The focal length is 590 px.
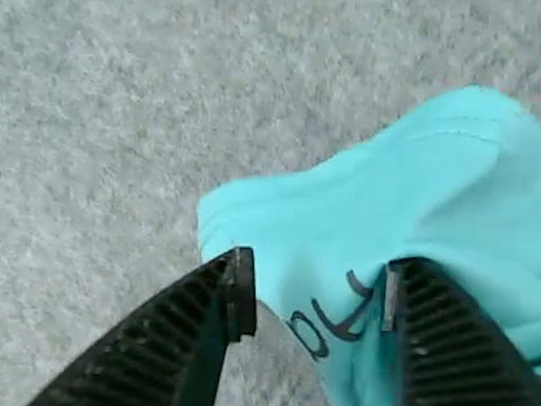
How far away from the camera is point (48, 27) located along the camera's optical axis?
0.257 metres

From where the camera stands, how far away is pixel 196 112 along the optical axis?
0.246 metres

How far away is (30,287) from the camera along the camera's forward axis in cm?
25.3

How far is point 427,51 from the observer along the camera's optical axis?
9.20 inches

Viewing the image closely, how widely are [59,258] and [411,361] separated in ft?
0.629

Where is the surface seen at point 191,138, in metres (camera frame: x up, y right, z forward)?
(0.027, -0.033, 0.246)

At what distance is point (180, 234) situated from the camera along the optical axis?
0.245 meters

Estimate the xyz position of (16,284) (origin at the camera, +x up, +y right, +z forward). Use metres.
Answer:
(-0.034, -0.108, 0.254)

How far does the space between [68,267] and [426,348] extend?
18.8cm

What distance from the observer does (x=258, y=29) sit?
0.799ft

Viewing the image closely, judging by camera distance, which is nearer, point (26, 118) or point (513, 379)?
point (513, 379)

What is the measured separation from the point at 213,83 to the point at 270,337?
4.19 inches

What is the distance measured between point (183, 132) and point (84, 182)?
0.047 metres

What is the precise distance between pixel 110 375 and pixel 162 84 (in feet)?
0.572

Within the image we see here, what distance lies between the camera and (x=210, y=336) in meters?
0.112

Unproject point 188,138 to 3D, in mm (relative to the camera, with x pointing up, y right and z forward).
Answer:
(27, -34, 246)

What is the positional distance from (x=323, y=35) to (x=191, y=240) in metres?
0.101

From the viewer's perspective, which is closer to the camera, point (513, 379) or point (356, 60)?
point (513, 379)

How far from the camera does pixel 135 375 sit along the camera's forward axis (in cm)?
9.4

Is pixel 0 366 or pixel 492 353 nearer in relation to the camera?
pixel 492 353

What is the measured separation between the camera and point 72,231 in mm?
252
